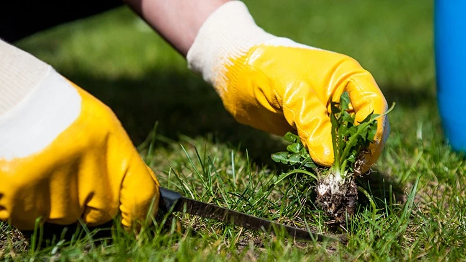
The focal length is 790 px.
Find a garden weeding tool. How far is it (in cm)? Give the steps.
Position in the image: (232, 216)
Edges: (161, 198), (345, 241)
Size in pixels = sqrt((345 - 161)^2 + (241 - 198)^2) = 189 px
Physical size: about 14.9 cm
Distance from the camera = focal length * physical size / size in pixels = 790 * 14.9 / 189 = 62.3 cm
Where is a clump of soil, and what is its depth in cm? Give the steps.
Position in the image: (337, 198)
Edges: (326, 176), (345, 223)
Size in pixels = sqrt((345 - 326)^2 + (223 - 176)^2) = 51 px
Physical size: about 4.0 cm
Distance from the camera = focal length * physical size / size in pixels = 790 * 4.0 / 51 = 62.0 cm
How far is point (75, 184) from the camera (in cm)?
58.5
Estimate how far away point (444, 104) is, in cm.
81.1
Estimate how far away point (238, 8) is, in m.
0.74
